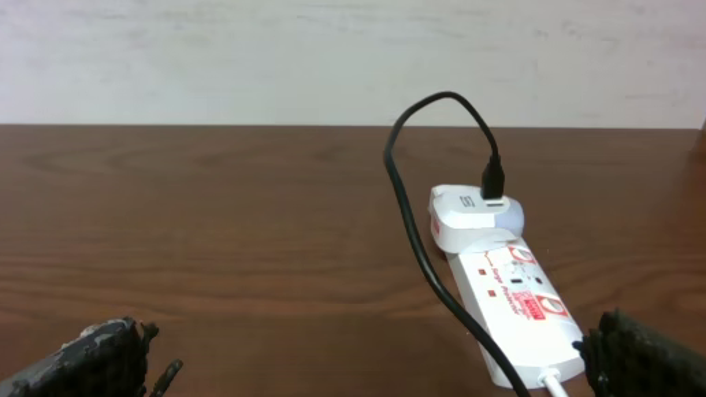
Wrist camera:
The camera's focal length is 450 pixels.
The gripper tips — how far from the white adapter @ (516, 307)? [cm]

22.9 centimetres.

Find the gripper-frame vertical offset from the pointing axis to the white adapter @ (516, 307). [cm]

Down: 11.8 centimetres.

